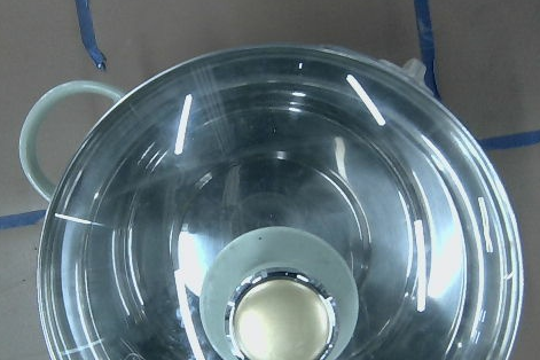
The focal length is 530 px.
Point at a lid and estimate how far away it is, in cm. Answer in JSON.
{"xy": [280, 237], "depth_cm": 23.3}
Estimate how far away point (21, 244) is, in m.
0.409
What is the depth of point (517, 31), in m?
0.379
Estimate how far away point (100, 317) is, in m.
0.294
